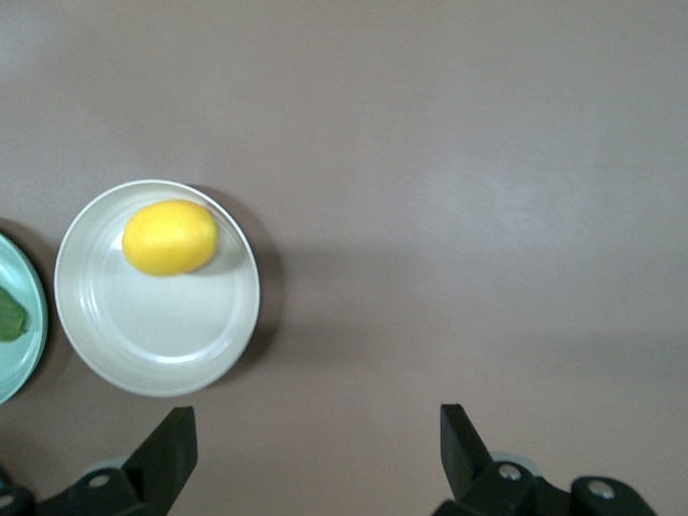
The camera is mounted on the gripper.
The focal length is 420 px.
Q: Do you think the mint plate seen at (28, 335) or the lemon seen at (170, 237) is closer to the camera?
A: The lemon.
Q: How wide should I open the fingers to get around the lemon seen at (170, 237), in centimeters?
A: 7.6 cm.
Q: Please determine how far apart the lemon seen at (170, 237) and the mint plate seen at (28, 335) are. [centimeters]
A: 21.4 cm.
